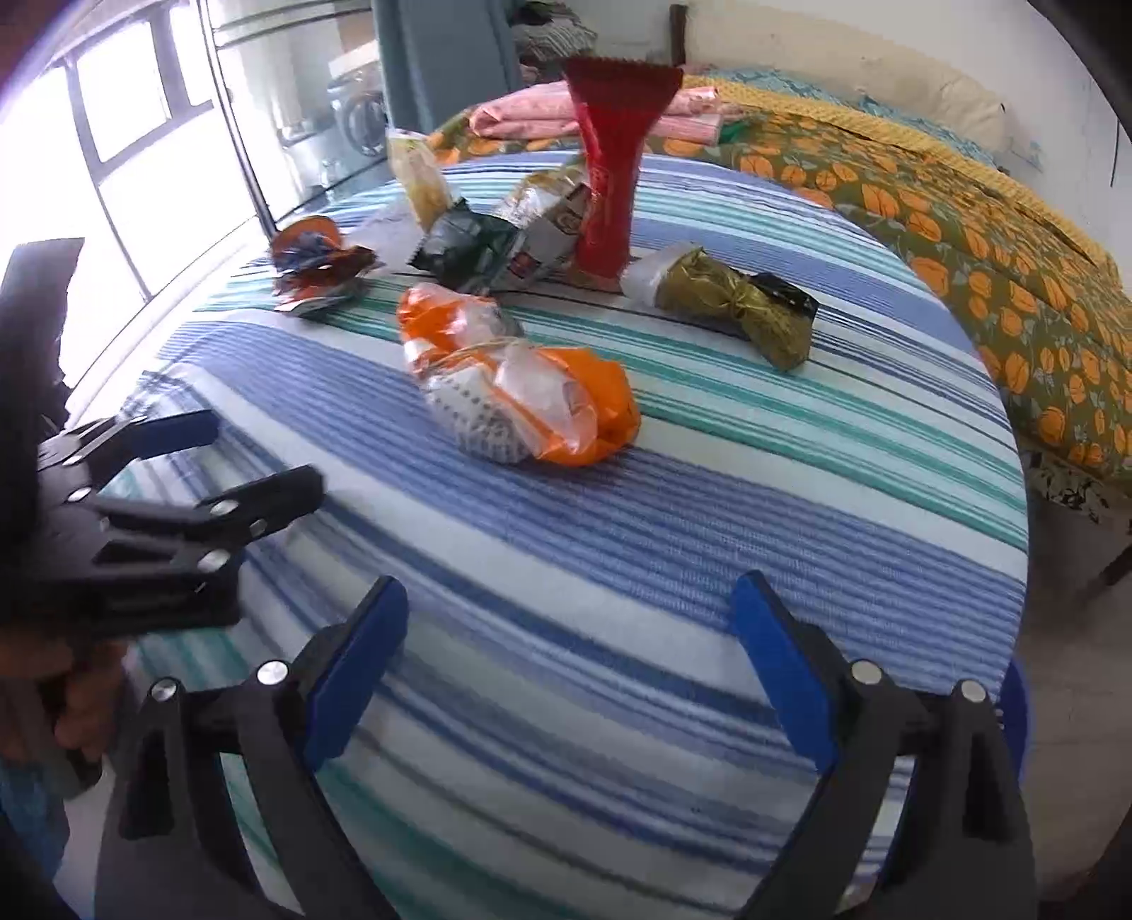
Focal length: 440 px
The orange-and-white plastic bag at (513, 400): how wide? 4.1 cm
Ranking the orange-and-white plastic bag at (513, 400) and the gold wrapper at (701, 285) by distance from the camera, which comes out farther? The gold wrapper
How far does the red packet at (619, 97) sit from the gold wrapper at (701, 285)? 8.7 cm
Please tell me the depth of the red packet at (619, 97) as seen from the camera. 11.7 cm
